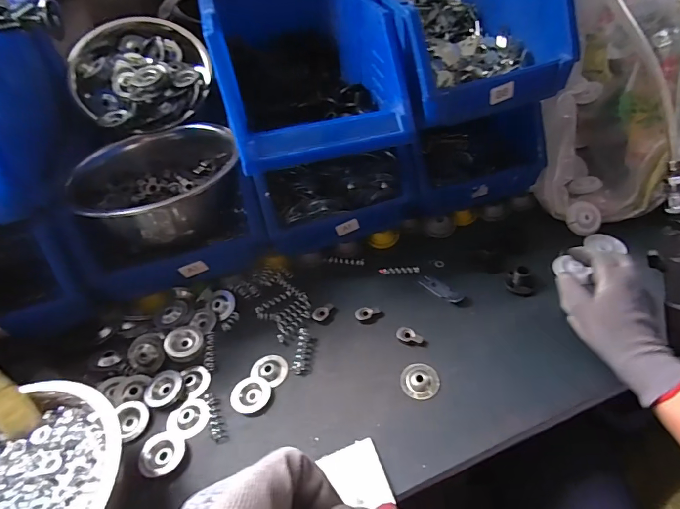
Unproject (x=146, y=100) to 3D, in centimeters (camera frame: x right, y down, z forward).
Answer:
(-25.7, -20.8, 55.4)

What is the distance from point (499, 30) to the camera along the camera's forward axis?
0.537m

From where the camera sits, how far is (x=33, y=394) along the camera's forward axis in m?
0.389

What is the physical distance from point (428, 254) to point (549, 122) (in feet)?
0.817

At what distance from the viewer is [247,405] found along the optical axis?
42.5 centimetres

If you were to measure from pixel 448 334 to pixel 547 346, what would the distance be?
11.0cm

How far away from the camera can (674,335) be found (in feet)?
1.266

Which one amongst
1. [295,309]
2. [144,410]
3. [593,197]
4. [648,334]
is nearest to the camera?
[648,334]

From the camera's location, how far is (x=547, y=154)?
53.5cm

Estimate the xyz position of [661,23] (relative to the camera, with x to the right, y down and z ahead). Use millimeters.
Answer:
(384, -275, 429)

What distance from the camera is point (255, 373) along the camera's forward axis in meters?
0.449

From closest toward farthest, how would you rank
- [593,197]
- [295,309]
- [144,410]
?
[144,410], [295,309], [593,197]

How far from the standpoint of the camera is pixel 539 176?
0.554 metres

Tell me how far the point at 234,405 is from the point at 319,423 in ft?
0.304

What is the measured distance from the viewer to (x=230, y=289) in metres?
0.521

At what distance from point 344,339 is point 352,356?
24mm

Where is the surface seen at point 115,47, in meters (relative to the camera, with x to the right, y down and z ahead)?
(-0.325, -0.304, 0.604)

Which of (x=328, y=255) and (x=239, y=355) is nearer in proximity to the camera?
(x=239, y=355)

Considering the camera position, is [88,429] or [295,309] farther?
[295,309]

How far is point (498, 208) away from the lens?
22.39 inches

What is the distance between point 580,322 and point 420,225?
0.256 m

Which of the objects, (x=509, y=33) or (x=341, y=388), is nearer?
(x=341, y=388)

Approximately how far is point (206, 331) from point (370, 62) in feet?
1.291
